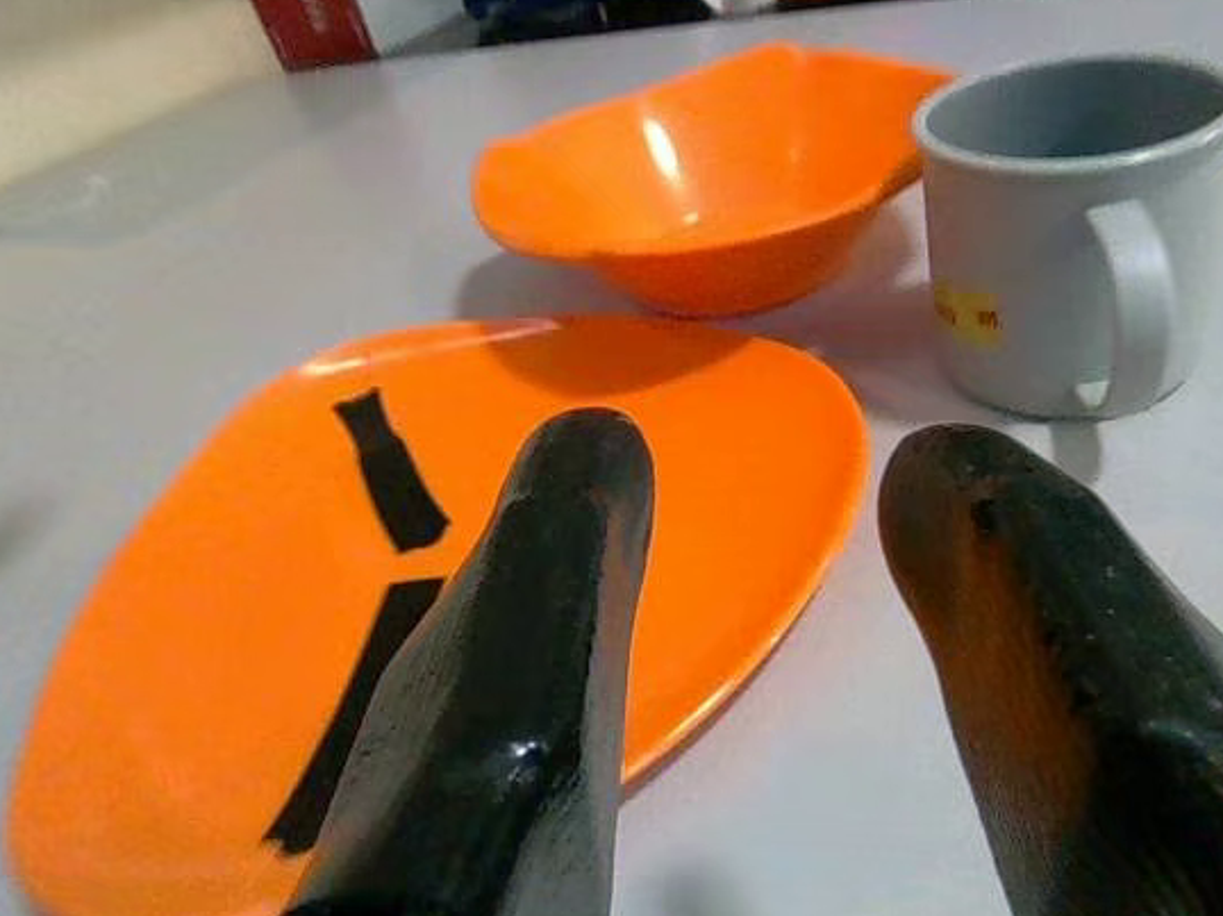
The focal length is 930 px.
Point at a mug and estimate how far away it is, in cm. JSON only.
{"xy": [1074, 257], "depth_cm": 22.3}
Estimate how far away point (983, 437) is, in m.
0.090
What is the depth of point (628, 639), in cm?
8.7
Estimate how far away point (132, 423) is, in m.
0.376
